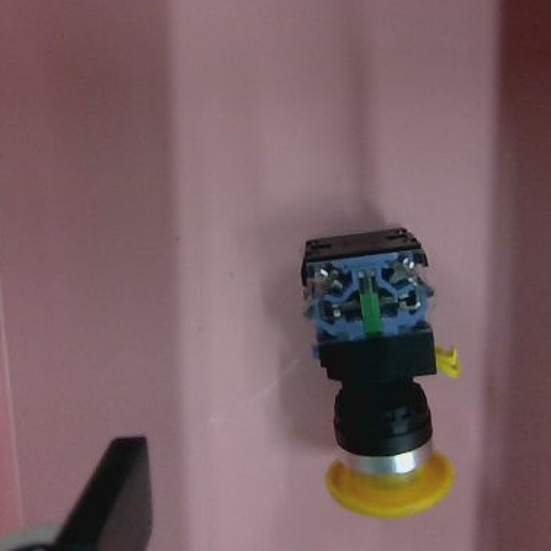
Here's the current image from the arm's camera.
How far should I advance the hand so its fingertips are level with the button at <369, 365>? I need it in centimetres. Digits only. 2.8
